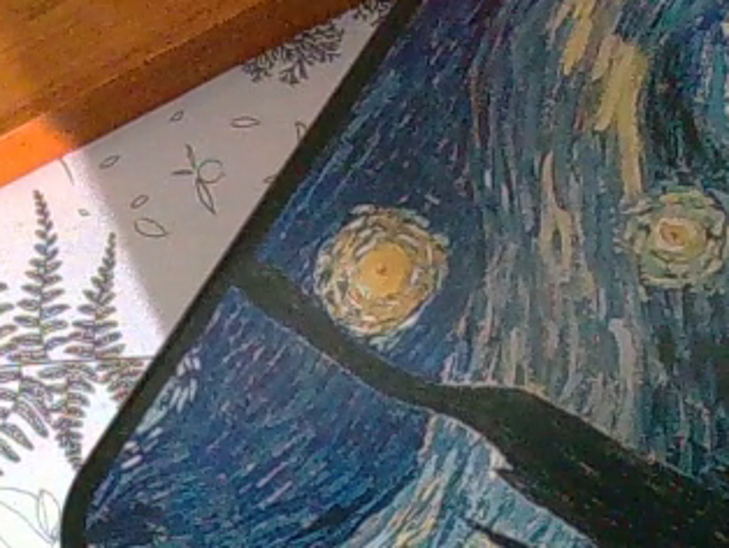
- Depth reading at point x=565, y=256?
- 12.0 cm
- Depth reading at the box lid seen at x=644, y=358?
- 11.3 cm
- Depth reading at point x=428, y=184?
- 12.7 cm
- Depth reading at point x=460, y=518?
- 11.2 cm
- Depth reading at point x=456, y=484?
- 11.3 cm
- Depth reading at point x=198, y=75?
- 23.7 cm
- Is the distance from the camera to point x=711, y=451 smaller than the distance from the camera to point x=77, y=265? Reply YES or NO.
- YES
